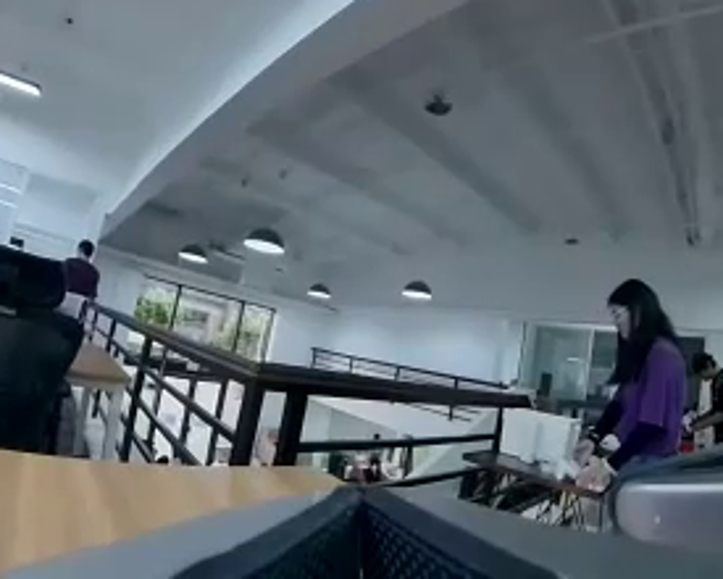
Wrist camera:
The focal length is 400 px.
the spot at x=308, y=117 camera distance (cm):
432
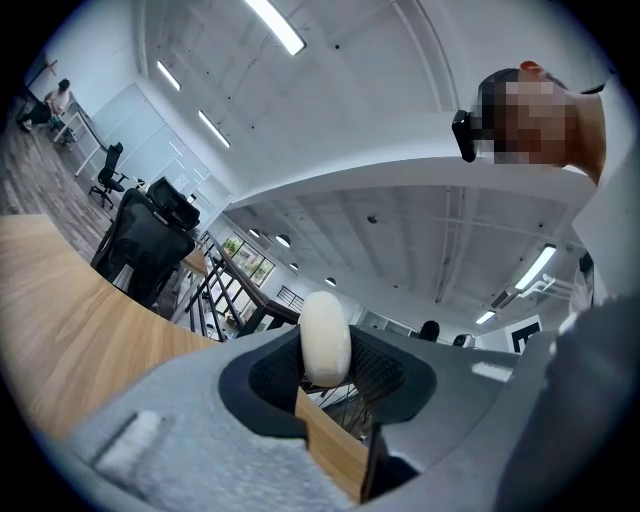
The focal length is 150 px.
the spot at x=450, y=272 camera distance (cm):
303
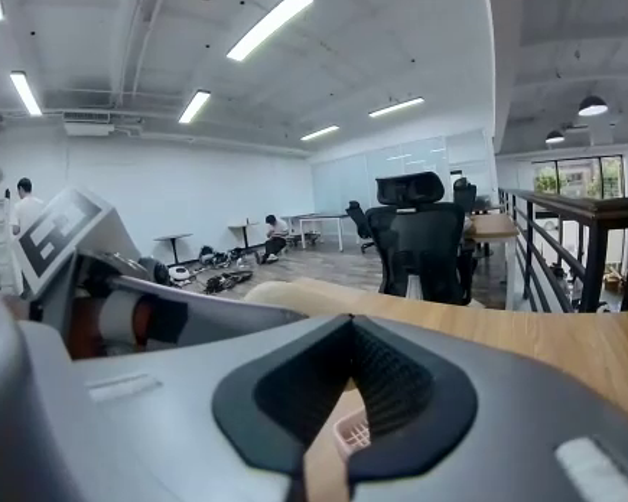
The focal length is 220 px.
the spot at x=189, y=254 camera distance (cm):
483
